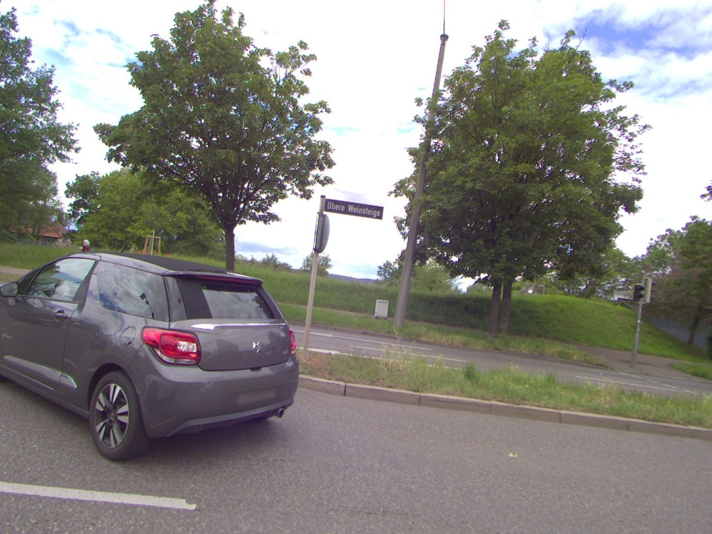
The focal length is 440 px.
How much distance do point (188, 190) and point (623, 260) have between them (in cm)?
6758

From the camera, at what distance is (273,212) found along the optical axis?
637 inches

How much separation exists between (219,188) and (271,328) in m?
13.6

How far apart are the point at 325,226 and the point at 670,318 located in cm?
3036

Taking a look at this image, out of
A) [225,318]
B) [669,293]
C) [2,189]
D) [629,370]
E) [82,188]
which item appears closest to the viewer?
[225,318]

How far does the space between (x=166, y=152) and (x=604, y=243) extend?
60.1ft

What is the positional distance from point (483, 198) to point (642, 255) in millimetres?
60458

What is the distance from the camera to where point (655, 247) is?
64.2m

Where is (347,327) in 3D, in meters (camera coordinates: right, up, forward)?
(-0.31, -1.99, 14.81)

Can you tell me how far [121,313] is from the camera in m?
3.28

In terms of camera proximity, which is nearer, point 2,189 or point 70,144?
point 2,189

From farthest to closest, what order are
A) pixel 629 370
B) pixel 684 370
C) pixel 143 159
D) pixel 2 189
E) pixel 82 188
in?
pixel 82 188, pixel 2 189, pixel 684 370, pixel 629 370, pixel 143 159

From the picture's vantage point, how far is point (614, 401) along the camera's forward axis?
730cm

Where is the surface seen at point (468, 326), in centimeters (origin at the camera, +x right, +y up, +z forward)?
(548, -282, 2156)

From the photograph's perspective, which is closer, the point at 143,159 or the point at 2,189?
the point at 143,159

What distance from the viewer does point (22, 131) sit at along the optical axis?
22.4 metres

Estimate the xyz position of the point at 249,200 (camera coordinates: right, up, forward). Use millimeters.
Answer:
(-3908, 2335, 16107)

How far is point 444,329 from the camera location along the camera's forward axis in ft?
58.9

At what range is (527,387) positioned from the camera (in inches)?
283

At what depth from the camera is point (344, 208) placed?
22.6ft

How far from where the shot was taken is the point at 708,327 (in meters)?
27.9

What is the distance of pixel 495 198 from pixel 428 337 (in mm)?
5207

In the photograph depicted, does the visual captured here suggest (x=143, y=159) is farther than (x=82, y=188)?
No
